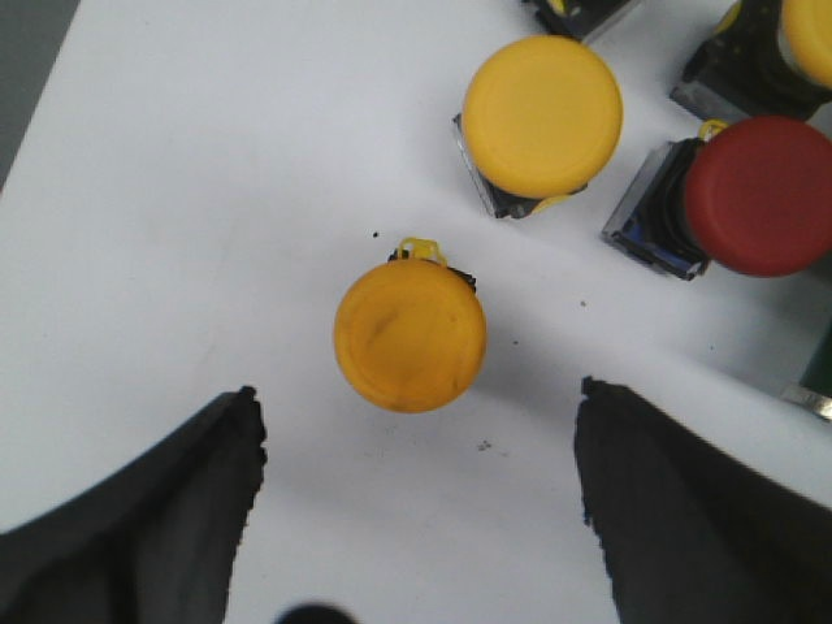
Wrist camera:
If the column index for the yellow button at (x=541, y=109) were accidentally copied from the orange-yellow button at (x=411, y=319), would it be too small or too large, with columns numbered left to right?
Too small
Tearing strips off a print of this image starting at its bottom, which of the yellow button at (x=541, y=109) or the orange-yellow button at (x=411, y=319) is torn away first?
The orange-yellow button
From the camera's perspective, is 'to the right of the orange-yellow button at (x=411, y=319)' a wrong description of where the yellow button at (x=541, y=109) is?
No
